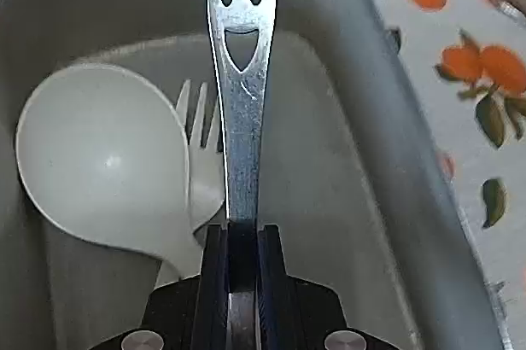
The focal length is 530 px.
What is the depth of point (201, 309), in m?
0.09
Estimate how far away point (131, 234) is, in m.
0.16
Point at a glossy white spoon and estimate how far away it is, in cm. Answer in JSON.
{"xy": [99, 137], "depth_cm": 16.4}
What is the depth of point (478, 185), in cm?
18.8
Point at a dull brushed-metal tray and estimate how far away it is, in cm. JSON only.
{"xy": [360, 202], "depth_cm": 18.1}
